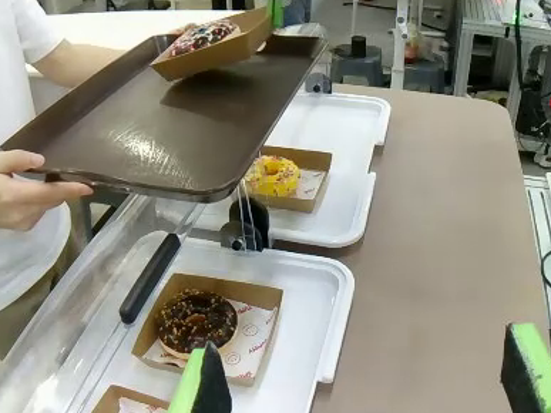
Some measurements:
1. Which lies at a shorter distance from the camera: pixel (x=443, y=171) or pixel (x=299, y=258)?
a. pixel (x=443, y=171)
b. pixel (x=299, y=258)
b
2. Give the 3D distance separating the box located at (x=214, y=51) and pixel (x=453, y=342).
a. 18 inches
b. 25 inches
a
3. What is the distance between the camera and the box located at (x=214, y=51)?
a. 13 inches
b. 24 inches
b
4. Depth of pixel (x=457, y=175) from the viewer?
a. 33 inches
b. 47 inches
a
